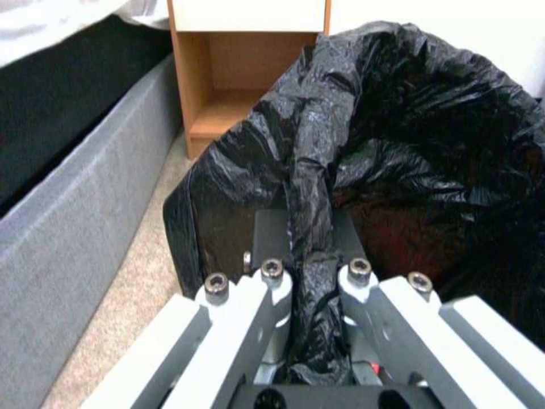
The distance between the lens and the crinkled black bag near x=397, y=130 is 17.6 centimeters.
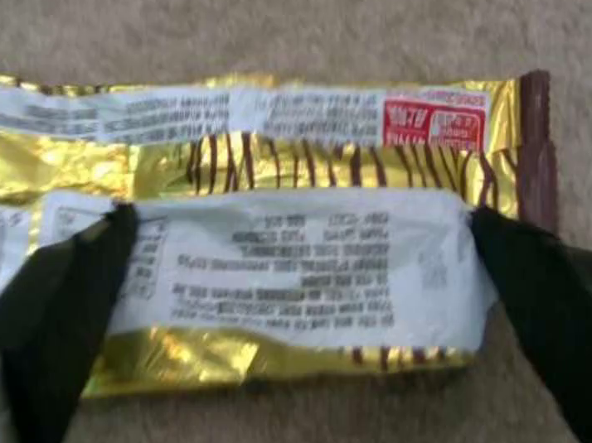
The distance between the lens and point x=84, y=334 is 9.1 centimeters.
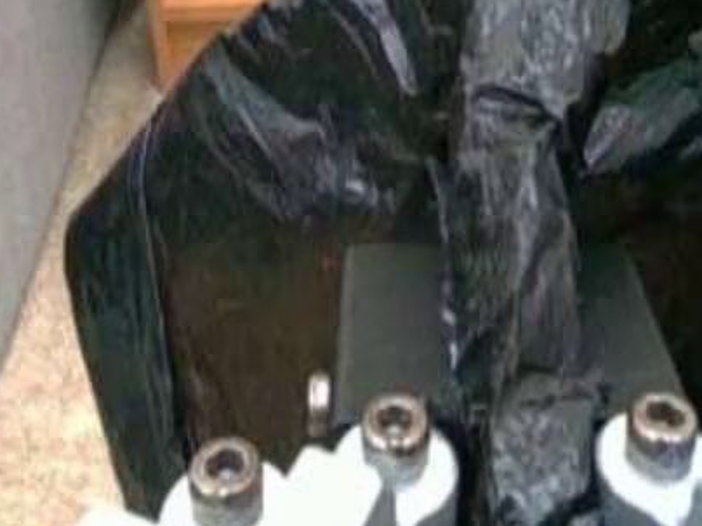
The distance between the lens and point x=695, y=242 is 19.0 centimeters.
